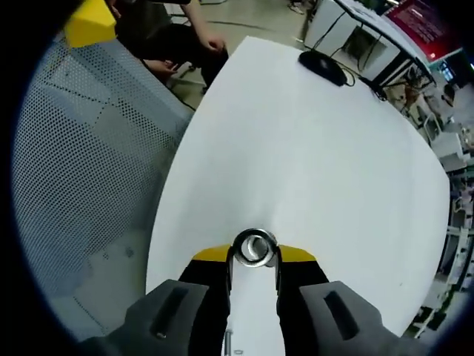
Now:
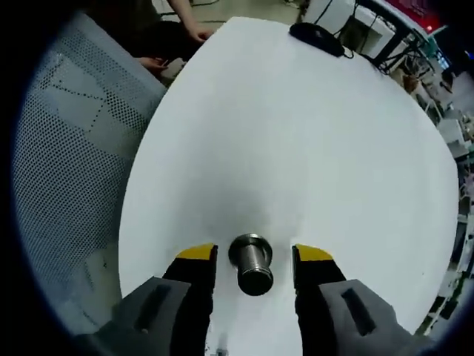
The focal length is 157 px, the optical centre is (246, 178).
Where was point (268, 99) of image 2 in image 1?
[276, 129]
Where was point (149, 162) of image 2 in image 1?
[180, 174]
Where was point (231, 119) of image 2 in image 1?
[247, 145]
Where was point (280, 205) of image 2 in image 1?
[279, 213]
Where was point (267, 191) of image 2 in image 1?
[271, 203]
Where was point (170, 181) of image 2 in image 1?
[199, 191]
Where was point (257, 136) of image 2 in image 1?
[266, 161]
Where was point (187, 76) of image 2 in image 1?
[208, 98]
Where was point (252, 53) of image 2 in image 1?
[266, 79]
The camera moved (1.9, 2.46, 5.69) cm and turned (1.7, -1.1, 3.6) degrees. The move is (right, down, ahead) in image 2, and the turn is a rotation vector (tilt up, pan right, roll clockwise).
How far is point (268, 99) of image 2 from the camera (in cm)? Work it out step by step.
Match in image 1: (276, 129)
Lens distortion: too large to triangulate
Estimated depth ≈ 17.0 cm
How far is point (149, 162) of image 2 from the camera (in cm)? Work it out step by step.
Match in image 1: (180, 174)
Lens distortion: too large to triangulate
Estimated depth ≈ 14.9 cm
